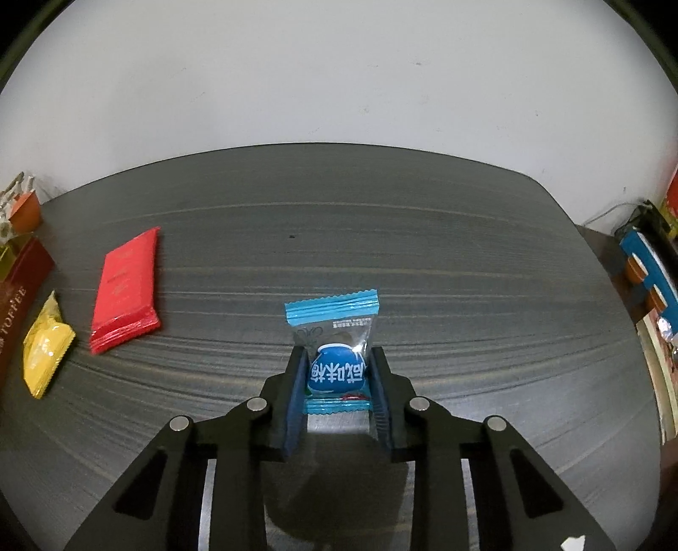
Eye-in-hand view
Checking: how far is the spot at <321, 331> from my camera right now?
Roughly 112 millimetres.
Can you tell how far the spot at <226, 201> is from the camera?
Roughly 223 millimetres.
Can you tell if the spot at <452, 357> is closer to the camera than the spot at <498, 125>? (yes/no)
Yes.
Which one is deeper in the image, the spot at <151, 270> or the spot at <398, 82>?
The spot at <398, 82>.
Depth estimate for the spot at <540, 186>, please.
Roughly 314 millimetres.
